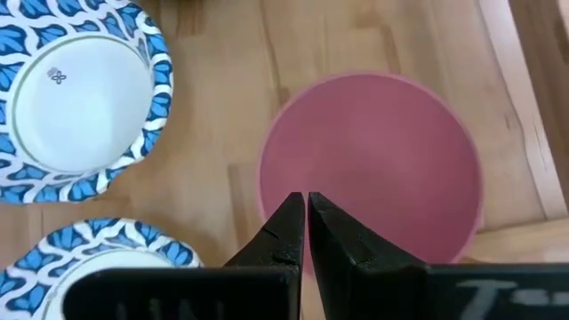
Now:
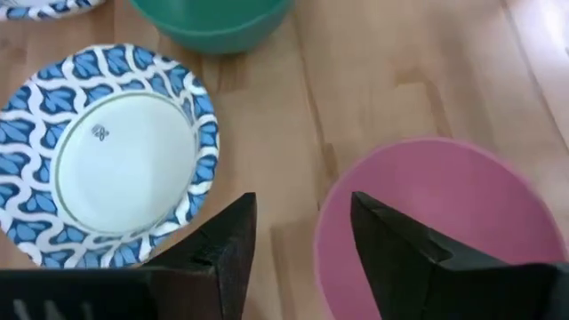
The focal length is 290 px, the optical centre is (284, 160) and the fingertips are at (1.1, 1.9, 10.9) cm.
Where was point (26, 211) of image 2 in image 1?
out of view
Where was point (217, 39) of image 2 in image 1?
out of view
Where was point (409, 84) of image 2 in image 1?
[365, 29]
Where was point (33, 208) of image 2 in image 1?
out of view
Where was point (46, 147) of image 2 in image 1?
[1, 89]
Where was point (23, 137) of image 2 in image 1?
out of view
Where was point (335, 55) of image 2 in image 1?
out of view
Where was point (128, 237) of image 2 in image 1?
[87, 174]
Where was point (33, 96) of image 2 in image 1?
out of view
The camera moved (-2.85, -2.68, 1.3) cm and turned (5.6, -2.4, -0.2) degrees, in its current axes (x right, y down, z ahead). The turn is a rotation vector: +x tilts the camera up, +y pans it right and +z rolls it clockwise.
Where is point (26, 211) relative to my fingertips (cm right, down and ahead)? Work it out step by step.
In image 1: out of view, so can't triangulate
Depth by eye ≈ 22.5 cm
Right of the camera ≈ -20.3 cm
Down from the camera ≈ 4.0 cm
From the fingertips = (right, down, depth) - fingertips = (-20.3, 4.0, 22.5) - (1.1, 1.9, 10.9) = (-21.4, 2.1, 11.6) cm
Between the fingers? no
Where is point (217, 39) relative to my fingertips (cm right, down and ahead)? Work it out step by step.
In image 1: out of view, so can't triangulate
Depth by eye ≈ 22.3 cm
Right of the camera = (x - centre x) * depth / focal length = (217 - 284) * 22.3 / 290 = -5.2 cm
Down from the camera = (y - centre y) * depth / focal length = (39 - 160) * 22.3 / 290 = -9.3 cm
From the fingertips = (right, down, depth) - fingertips = (-5.2, -9.3, 22.3) - (1.1, 1.9, 10.9) = (-6.3, -11.2, 11.4) cm
Between the fingers? no
